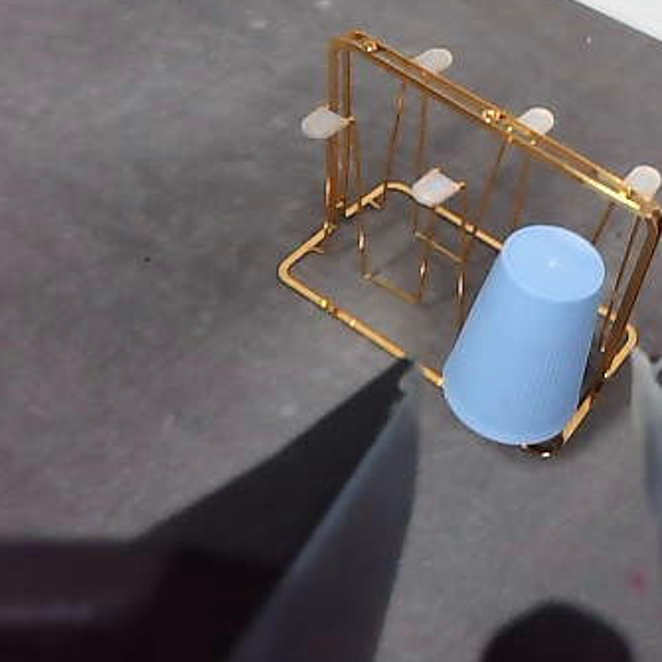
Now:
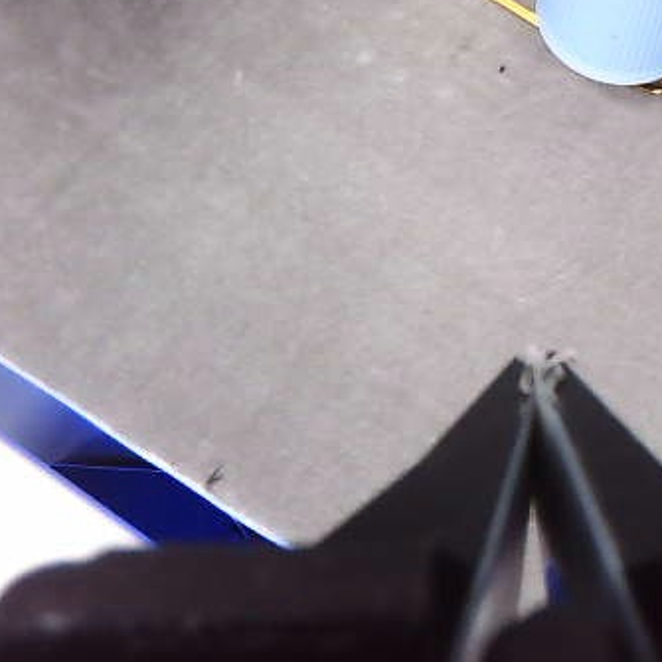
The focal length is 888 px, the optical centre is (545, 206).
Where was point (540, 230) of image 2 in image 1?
[430, 585]
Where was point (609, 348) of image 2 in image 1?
out of view
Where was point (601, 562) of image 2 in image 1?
on the gripper
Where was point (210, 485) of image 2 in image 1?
out of view
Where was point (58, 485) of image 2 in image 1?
out of view
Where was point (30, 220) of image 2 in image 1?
out of view
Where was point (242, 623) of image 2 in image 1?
on the gripper
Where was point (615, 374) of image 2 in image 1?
out of view
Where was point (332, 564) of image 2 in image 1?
on the gripper
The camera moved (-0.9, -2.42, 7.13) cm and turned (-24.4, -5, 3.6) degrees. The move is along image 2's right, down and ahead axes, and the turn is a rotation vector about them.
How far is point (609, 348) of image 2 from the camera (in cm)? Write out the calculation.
In image 1: out of view, so can't triangulate
Depth ~ 43.5 cm
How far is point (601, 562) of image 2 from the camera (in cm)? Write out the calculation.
In image 1: it moves with the camera, so can't triangulate
Depth ~ 8.2 cm
